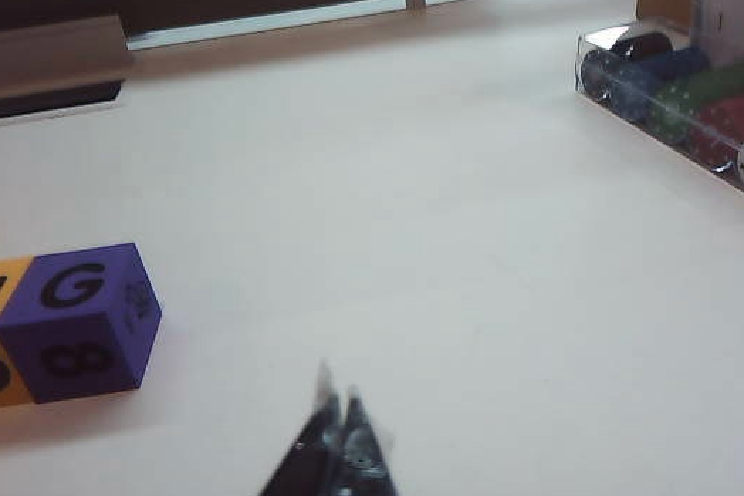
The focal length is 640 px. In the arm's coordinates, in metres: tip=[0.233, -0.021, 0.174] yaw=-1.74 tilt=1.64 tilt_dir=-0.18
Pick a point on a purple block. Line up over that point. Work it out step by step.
Purple block: pixel (75, 327)
Where the gripper would land: below the image
Gap right in the image: about -0.152 m
Gap up in the image: about 0.152 m
Image right, in the arm's axes = (cos(yaw), sin(yaw)) = (cos(-1.74), sin(-1.74)) = (-0.168, -0.986)
Image up, in the arm's axes = (-sin(yaw), cos(yaw)) = (0.986, -0.168)
Move = gap right * image right + gap up * image up = -0.152 * (-0.168, -0.986) + 0.152 * (0.986, -0.168) = (0.175, 0.124) m
New position = tip + move = (0.233, -0.021) + (0.175, 0.124) = (0.408, 0.103) m
Distance to move = sqrt(0.175^2 + 0.124^2) = 0.214 m
Lined up before moving (within 0.02 m)? 0.214 >= 0.02, so no
